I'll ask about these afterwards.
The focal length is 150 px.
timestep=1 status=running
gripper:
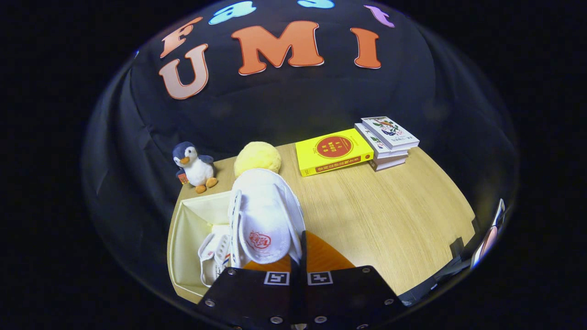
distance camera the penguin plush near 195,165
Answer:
46.8 cm
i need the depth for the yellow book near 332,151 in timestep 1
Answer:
51.7 cm
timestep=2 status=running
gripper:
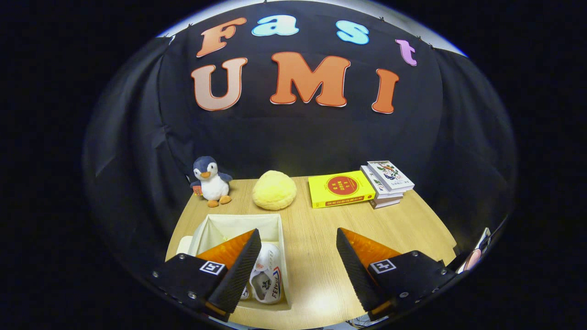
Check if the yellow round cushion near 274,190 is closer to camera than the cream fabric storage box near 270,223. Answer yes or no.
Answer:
No
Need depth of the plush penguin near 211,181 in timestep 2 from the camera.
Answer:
51.1 cm
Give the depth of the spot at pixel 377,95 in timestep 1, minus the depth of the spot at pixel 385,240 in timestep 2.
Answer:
18.3 cm
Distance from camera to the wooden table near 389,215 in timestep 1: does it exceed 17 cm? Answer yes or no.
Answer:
Yes
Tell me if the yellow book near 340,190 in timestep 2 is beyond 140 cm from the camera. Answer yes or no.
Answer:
No
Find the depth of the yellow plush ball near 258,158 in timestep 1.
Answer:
44.3 cm
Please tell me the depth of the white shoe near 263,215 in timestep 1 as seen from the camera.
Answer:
13.3 cm
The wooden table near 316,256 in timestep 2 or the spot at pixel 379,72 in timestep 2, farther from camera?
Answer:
The spot at pixel 379,72 in timestep 2
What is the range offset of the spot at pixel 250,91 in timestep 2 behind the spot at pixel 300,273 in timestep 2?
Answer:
23.9 cm
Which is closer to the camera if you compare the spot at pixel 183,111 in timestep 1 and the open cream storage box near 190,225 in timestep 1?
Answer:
The open cream storage box near 190,225 in timestep 1
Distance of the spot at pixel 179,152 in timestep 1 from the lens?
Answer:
40.6 cm
